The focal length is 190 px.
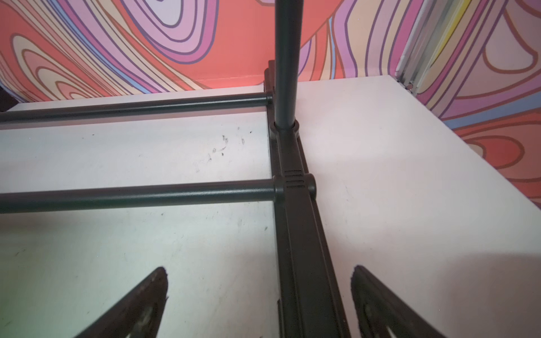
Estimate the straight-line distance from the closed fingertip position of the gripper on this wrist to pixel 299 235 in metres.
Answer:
0.05

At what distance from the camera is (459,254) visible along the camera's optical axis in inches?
6.00

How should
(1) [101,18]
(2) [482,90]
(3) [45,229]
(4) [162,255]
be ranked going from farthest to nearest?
(1) [101,18] > (2) [482,90] > (3) [45,229] > (4) [162,255]

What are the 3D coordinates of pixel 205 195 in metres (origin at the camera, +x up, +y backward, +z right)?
(-0.022, -0.171, -0.051)

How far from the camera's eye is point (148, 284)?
7.3cm

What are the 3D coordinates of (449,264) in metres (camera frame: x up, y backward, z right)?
(-0.070, -0.148, 0.148)

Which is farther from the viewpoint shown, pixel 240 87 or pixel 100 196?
pixel 240 87

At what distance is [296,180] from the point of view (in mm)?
164

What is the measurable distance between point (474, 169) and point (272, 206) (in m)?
0.23

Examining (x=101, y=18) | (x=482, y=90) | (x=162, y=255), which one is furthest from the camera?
(x=101, y=18)

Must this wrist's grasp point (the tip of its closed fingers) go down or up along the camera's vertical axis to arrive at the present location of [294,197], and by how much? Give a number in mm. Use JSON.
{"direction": "up", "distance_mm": 29}

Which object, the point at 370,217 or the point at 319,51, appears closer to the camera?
the point at 370,217

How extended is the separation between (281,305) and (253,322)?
0.118 ft

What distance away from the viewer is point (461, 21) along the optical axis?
0.29m

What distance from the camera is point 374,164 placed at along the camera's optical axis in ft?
0.72

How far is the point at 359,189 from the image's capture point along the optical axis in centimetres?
19.8

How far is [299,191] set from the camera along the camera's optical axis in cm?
15.8

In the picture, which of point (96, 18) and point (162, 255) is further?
point (96, 18)

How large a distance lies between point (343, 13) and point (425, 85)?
20.2cm

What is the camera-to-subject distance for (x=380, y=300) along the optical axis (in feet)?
0.24

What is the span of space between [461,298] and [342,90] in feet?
0.97

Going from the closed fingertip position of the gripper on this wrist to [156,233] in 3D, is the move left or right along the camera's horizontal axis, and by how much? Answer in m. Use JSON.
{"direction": "left", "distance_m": 0.106}

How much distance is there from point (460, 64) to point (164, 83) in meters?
0.54

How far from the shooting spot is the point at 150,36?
1.179 ft

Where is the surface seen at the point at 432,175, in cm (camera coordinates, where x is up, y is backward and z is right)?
(-0.7, -20.4, 18.5)

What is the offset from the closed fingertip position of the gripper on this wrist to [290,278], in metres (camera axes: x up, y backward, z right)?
(-0.014, -0.027, 0.014)

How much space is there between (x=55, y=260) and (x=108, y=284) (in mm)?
64
